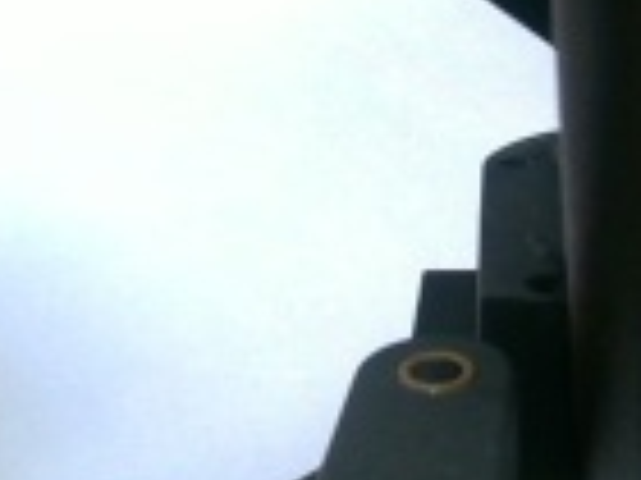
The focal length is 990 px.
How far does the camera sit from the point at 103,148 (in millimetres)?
317

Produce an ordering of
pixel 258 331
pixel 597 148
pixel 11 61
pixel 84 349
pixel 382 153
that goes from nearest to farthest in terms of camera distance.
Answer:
pixel 597 148 → pixel 84 349 → pixel 258 331 → pixel 11 61 → pixel 382 153

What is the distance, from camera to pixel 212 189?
319 mm

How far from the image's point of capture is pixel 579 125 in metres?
0.068

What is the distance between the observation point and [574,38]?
0.214 ft

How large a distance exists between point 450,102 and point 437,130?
28 mm

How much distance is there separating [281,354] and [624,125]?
215 mm

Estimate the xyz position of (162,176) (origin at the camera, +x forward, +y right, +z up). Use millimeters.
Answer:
(316, -47, 20)

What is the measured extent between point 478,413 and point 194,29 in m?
0.338

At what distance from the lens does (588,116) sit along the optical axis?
67 mm

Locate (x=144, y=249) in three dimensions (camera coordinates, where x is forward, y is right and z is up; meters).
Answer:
(0.288, -0.047, -0.002)

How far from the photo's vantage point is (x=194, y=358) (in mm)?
264

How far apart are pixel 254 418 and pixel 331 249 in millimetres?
77

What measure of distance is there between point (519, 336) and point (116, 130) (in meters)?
0.261

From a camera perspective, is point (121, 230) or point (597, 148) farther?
point (121, 230)

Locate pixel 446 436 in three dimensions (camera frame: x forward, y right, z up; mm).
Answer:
(68, 9, -14)

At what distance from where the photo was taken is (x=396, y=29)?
45.4 centimetres

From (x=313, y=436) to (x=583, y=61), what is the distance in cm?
20.2

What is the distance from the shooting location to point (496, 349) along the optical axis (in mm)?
78

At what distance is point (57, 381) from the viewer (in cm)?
24.5

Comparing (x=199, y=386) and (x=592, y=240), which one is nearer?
(x=592, y=240)

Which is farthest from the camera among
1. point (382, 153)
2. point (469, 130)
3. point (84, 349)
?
point (469, 130)

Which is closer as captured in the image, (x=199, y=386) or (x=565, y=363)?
(x=565, y=363)
